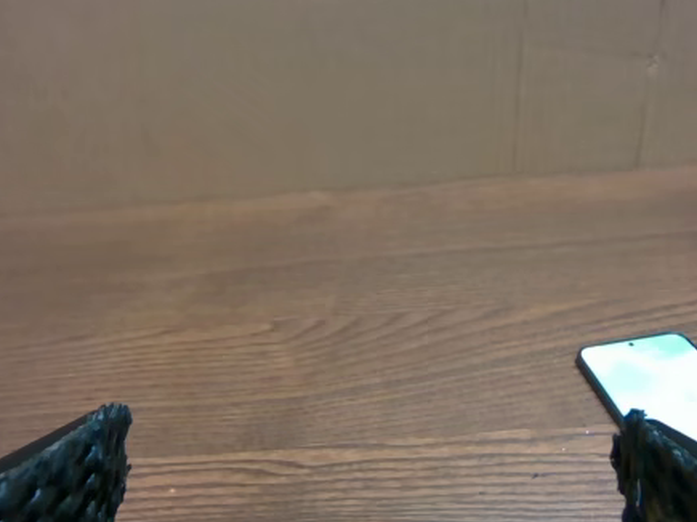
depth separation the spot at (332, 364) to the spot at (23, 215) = 10.9 inches
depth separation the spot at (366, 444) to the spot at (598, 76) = 9.6 inches
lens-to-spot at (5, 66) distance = 21.6 inches
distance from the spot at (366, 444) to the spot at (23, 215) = 21.4 inches
